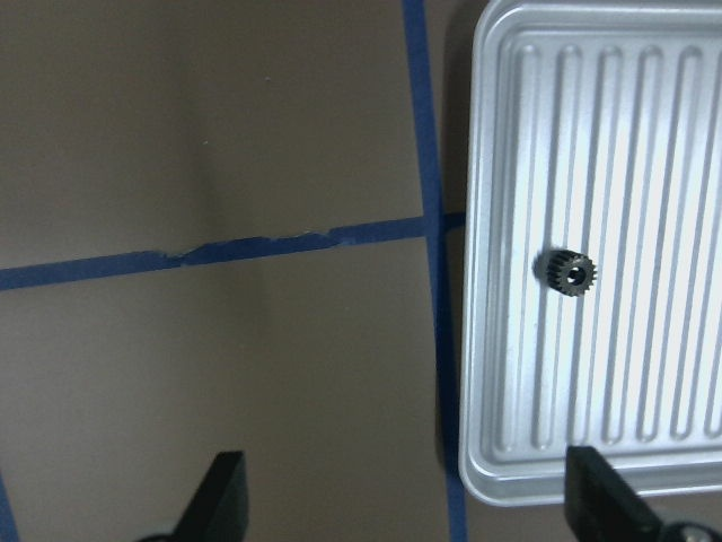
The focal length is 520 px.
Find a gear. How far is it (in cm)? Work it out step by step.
Location: (570, 270)
Opposite edges: (547, 267), (593, 279)
Span in the image = √((593 - 547)² + (279 - 267)²) = 48 px
Actual span ≈ 2.2 cm
Distance from the camera = focal length × actual span / span in the image = 520 × 2.2 / 48 = 23.8 cm
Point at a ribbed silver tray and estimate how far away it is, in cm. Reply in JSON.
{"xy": [595, 153], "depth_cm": 25.3}
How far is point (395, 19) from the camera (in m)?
0.235
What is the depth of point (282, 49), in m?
0.235
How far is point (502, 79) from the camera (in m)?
0.242
